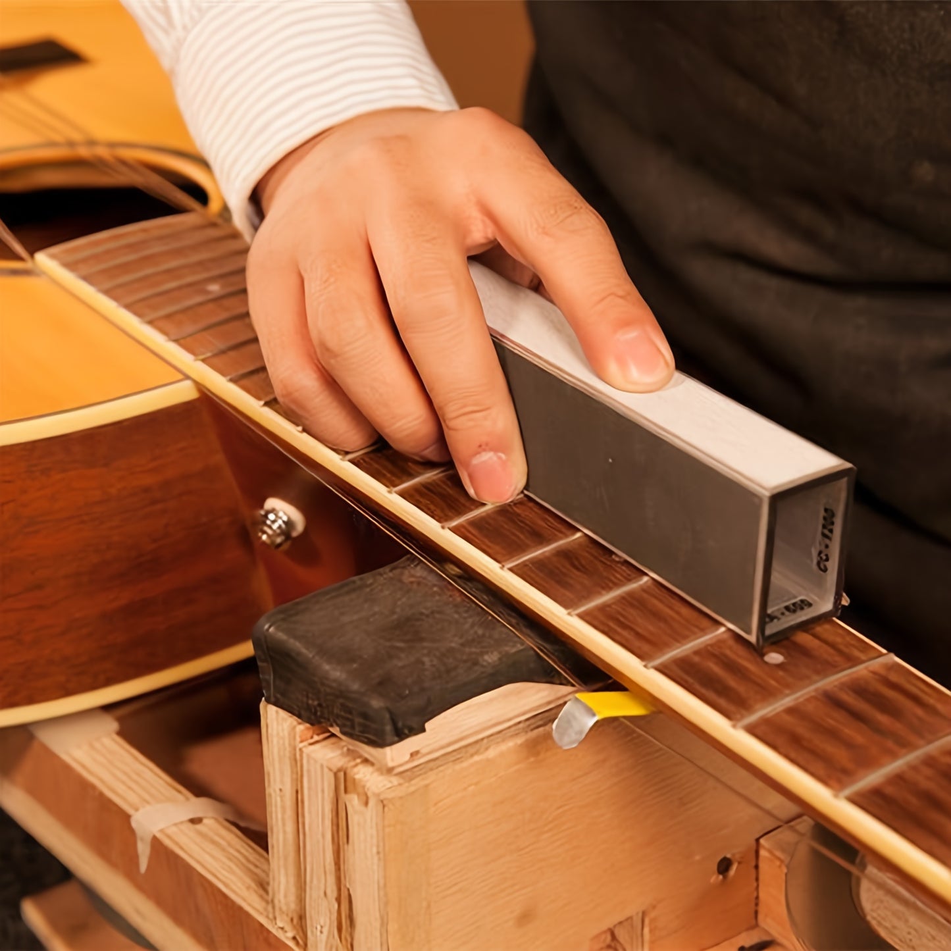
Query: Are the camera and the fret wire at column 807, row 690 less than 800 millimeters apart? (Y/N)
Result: Y
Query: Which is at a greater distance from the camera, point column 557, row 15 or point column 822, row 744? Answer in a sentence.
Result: Point column 557, row 15 is the farther one.
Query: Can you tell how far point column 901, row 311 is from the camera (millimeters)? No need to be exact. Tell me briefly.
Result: About 579 millimeters.
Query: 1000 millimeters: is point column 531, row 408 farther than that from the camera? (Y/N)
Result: N
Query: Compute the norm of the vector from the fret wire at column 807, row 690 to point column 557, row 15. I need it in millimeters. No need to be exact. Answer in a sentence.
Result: The distance is about 288 millimeters.
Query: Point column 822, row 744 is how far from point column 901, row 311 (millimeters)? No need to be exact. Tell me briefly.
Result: 160 millimeters or so.
